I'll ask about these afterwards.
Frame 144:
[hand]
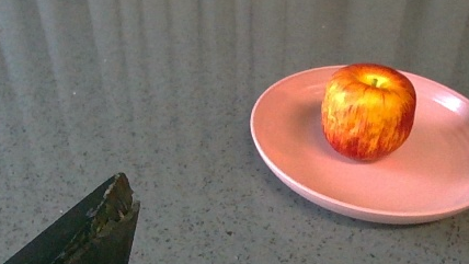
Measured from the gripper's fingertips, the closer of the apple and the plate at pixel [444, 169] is the apple.
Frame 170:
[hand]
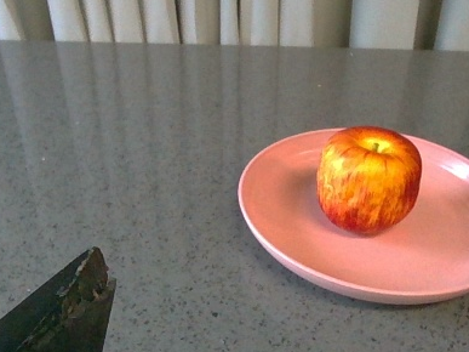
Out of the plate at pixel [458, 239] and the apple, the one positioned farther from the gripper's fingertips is the plate.
